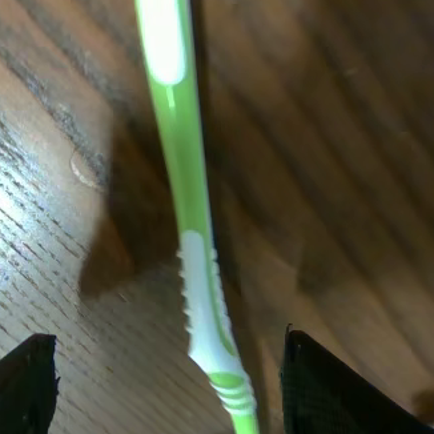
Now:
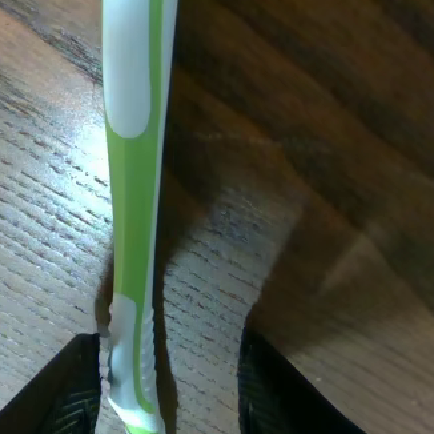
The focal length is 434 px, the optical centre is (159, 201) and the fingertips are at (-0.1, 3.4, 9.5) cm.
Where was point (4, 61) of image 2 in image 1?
[9, 117]
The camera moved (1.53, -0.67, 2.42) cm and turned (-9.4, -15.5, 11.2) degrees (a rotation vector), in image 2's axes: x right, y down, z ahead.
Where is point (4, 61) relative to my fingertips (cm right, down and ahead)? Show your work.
Match in image 1: (9, 117)
Lens distortion: small
Corrected for the turn = (9, 117) rotated by (9.4, 15.5, -11.2) degrees = (108, 67)
Parallax in x = 108 − 4 = 104 px
Pixels from centre = 108 − 159 = -51 px
Depth = (focal length × move right − pixels from centre × move ahead) / parallax = (434 × 1.53 − (-51) × 2.42) / 104 = (664.02 − (-123.42)) / 104 = 787.44 / 104 = 7.6 cm
Right of the camera = (x − centre x) × depth / focal length = (4 − 159) × 7.6 / 434 = -2.7 cm
Down from the camera = (y − centre y) × depth / focal length = (61 − 201) × 7.6 / 434 = -2.5 cm
From the fingertips = (right, down, depth) − fingertips = (-2.7, -2.5, 7.6) − (-0.1, 3.4, 9.5) = (-2.6, -5.9, -1.9) cm
Between the fingers? no
